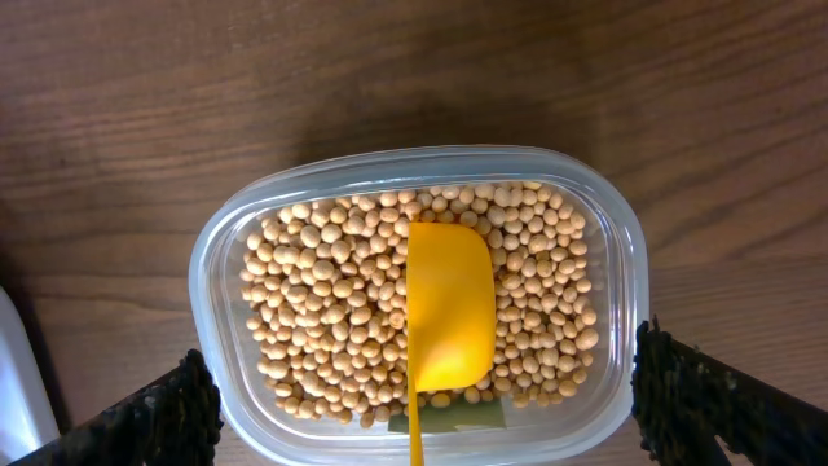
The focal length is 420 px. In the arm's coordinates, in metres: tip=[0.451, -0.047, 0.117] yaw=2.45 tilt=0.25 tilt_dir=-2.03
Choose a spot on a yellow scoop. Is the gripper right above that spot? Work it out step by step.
Yellow scoop: at (449, 304)
Where the gripper would land: (419, 302)
Error right in the picture ≈ 0.010 m
Error up in the picture ≈ -0.001 m
Picture right, in the arm's axes = (cos(yaw), sin(yaw)) = (cos(2.45), sin(2.45)) = (-0.770, 0.638)
Picture up, in the arm's axes = (-sin(yaw), cos(yaw)) = (-0.638, -0.770)
Move = error right × picture right + error up × picture up = 0.010 × (-0.770, 0.638) + (-0.001) × (-0.638, -0.770) = (-0.007, 0.007) m
Target = tip + move = (0.451, -0.047) + (-0.007, 0.007) = (0.444, -0.040) m
Length of the move = √((-0.007)² + 0.007²) = 0.010 m
Lined up (within 0.02 m)? 0.010 < 0.02, so yes
